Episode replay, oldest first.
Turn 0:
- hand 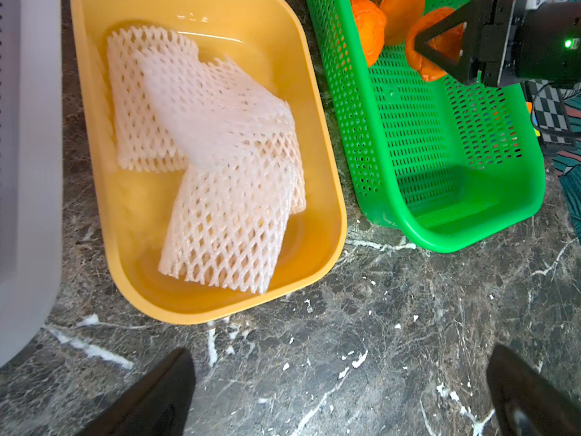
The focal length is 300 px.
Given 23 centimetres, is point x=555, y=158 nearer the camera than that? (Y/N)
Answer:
N
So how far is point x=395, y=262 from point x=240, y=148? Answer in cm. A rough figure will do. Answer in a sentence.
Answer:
Taking depth into account, point x=395, y=262 and point x=240, y=148 are 22 centimetres apart.
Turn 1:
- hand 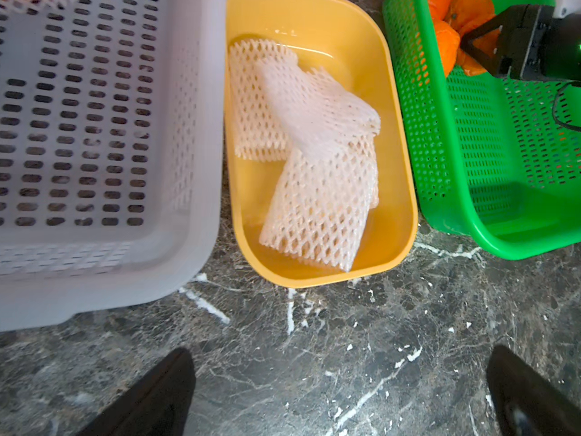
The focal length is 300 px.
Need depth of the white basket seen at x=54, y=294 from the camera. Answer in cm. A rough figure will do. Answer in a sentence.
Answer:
The scene depth at the white basket seen at x=54, y=294 is 15 centimetres.
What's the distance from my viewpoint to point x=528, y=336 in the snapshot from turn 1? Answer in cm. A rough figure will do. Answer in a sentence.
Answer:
The scene depth at point x=528, y=336 in the snapshot from turn 1 is 37 centimetres.
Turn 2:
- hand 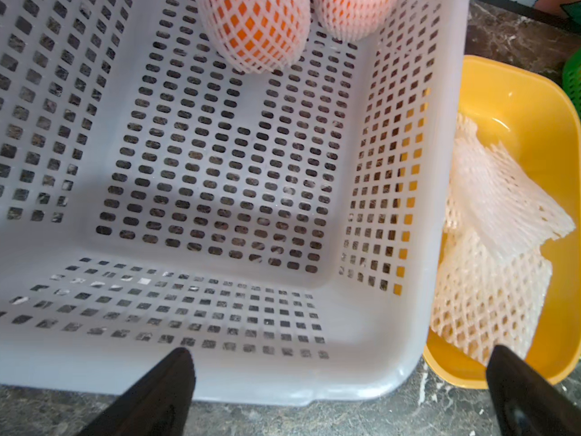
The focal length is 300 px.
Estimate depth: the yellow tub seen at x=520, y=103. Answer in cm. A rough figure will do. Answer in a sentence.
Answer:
Along the camera's viewing axis, the yellow tub seen at x=520, y=103 is 26 centimetres out.
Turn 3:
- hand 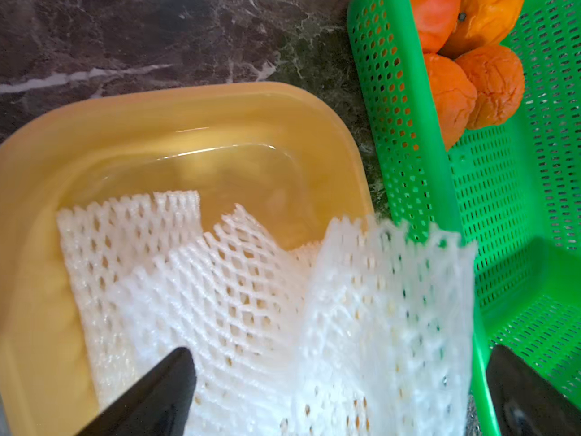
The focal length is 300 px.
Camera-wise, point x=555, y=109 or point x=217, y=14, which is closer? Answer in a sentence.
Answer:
From the camera's viewpoint, the closer of point x=555, y=109 and point x=217, y=14 is point x=217, y=14.
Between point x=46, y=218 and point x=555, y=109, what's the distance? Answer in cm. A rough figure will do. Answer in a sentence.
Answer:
Point x=46, y=218 and point x=555, y=109 are 41 centimetres apart.
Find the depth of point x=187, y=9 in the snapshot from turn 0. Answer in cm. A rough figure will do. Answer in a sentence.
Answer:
Point x=187, y=9 in the snapshot from turn 0 has a depth from the camera of 27 centimetres.
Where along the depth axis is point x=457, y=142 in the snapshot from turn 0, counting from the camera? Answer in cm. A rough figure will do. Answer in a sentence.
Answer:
Along the camera's viewing axis, point x=457, y=142 in the snapshot from turn 0 is 40 centimetres out.
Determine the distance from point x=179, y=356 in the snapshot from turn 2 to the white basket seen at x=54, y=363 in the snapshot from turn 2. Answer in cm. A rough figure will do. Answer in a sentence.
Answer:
The 3D distance between point x=179, y=356 in the snapshot from turn 2 and the white basket seen at x=54, y=363 in the snapshot from turn 2 comes to 9 centimetres.
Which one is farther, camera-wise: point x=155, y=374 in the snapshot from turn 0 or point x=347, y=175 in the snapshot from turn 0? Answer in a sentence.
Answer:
Checking point x=155, y=374 in the snapshot from turn 0 against point x=347, y=175 in the snapshot from turn 0, the farther from the camera turns out to be point x=347, y=175 in the snapshot from turn 0.
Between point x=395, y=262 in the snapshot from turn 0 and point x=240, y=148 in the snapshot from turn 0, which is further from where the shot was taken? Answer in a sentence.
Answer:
Of the pair point x=240, y=148 in the snapshot from turn 0 and point x=395, y=262 in the snapshot from turn 0, the one farther out is point x=395, y=262 in the snapshot from turn 0.
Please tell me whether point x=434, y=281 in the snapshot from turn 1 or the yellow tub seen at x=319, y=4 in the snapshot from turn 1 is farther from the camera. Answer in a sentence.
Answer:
From the camera's viewpoint, the farther of point x=434, y=281 in the snapshot from turn 1 and the yellow tub seen at x=319, y=4 in the snapshot from turn 1 is point x=434, y=281 in the snapshot from turn 1.
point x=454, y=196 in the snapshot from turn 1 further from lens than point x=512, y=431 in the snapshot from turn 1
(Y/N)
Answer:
Y
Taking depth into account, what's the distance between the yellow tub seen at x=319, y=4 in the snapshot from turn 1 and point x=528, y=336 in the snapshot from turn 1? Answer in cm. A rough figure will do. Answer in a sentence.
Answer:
The 3D distance between the yellow tub seen at x=319, y=4 in the snapshot from turn 1 and point x=528, y=336 in the snapshot from turn 1 comes to 45 centimetres.
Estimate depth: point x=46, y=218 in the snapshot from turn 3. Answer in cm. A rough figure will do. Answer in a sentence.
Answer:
The range from the camera to point x=46, y=218 in the snapshot from turn 3 is 16 centimetres.
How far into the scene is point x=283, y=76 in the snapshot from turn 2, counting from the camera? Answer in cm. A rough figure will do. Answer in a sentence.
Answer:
The camera's distance to point x=283, y=76 in the snapshot from turn 2 comes out to 27 centimetres.
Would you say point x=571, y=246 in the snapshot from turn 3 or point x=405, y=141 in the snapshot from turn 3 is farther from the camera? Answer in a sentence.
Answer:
Ranking point x=571, y=246 in the snapshot from turn 3 and point x=405, y=141 in the snapshot from turn 3 by depth, the farther comes out as point x=571, y=246 in the snapshot from turn 3.
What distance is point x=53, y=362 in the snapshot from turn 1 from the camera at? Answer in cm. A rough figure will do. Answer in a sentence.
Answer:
The image puts point x=53, y=362 in the snapshot from turn 1 at a depth of 24 centimetres.
